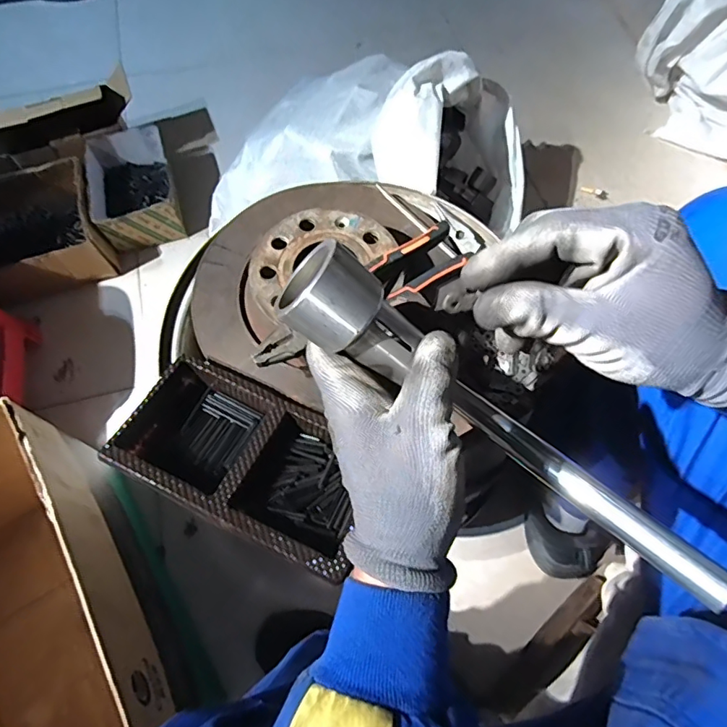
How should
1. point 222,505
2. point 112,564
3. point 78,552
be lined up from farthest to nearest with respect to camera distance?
point 112,564, point 78,552, point 222,505

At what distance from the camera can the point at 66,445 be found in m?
0.61

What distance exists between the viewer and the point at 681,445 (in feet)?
1.34

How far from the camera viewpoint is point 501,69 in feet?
3.76

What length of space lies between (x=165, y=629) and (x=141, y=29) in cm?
128.3

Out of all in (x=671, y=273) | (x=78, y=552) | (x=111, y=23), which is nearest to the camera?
(x=671, y=273)

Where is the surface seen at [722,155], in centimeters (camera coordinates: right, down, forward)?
(72.4, -41.9, 101.8)

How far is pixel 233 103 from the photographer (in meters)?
1.12

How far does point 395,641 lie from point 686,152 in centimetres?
118.1

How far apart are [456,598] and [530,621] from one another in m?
0.10

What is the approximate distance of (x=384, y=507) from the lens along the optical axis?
9.26 inches

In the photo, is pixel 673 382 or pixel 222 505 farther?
pixel 222 505

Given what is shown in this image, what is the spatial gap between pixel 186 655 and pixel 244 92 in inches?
43.12

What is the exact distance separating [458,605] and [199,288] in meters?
0.55

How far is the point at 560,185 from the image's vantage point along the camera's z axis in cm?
102.9

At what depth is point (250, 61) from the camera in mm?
1184

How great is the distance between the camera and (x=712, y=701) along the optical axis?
0.765ft

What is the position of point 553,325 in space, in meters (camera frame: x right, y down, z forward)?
(0.088, -0.017, 0.232)

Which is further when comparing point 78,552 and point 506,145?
point 506,145

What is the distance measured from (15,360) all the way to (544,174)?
1022 millimetres

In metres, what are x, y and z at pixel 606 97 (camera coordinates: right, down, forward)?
(0.545, -0.595, 1.128)

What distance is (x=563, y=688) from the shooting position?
18.14 inches

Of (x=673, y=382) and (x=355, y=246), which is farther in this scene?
(x=355, y=246)
